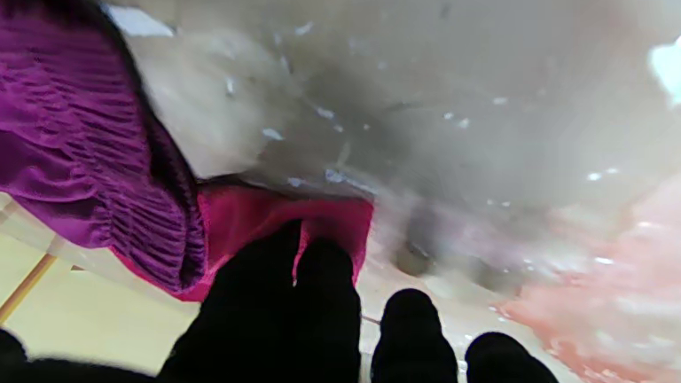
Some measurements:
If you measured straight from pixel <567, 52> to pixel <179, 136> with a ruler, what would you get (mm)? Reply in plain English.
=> Approximately 117 mm.
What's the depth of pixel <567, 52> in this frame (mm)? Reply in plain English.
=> Maybe 91 mm.
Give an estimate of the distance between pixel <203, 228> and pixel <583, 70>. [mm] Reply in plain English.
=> 145 mm or so.
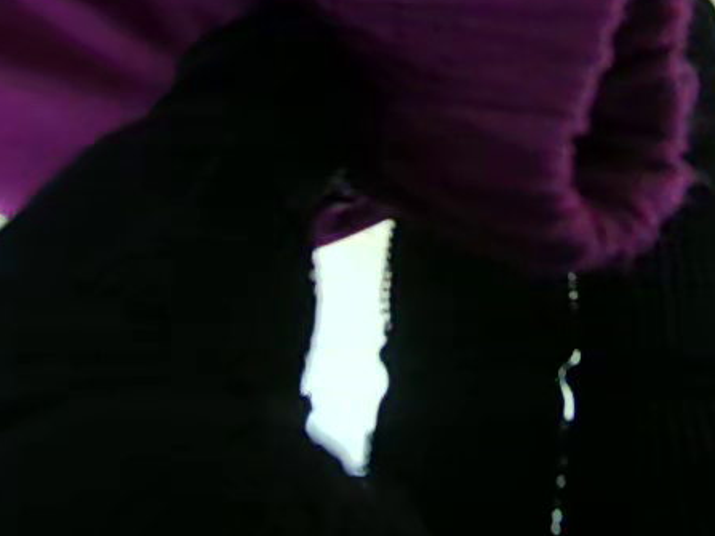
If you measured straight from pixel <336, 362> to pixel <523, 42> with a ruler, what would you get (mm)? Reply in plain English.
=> Approximately 425 mm.
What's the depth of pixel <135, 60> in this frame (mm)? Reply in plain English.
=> Maybe 124 mm.
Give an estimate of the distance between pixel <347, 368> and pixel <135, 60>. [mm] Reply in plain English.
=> 393 mm or so.
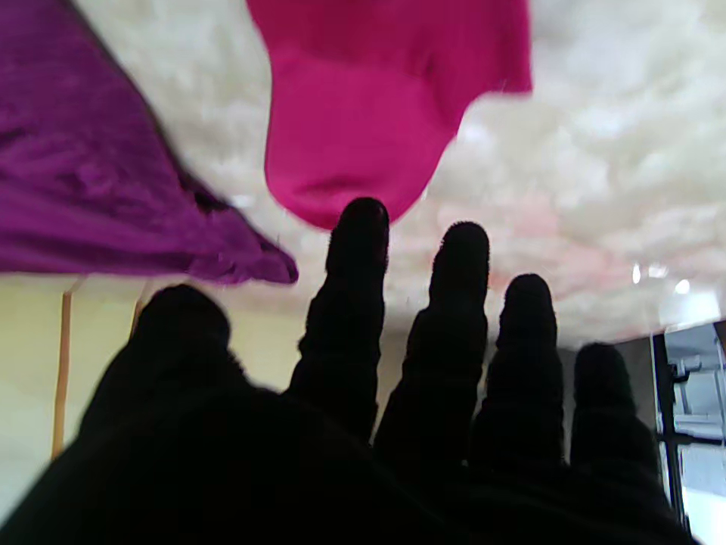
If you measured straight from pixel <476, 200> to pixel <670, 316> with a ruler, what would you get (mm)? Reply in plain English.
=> Approximately 326 mm.
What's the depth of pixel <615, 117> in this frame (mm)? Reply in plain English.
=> Maybe 157 mm.
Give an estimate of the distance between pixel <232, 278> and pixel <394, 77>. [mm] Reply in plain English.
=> 255 mm or so.
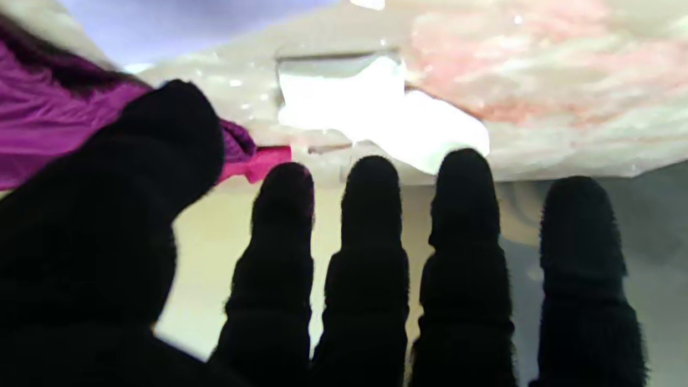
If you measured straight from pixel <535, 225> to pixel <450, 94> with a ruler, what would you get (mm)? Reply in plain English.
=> Approximately 411 mm.
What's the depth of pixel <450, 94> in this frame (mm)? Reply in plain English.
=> Maybe 266 mm.
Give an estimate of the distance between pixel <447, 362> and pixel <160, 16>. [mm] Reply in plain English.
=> 148 mm or so.
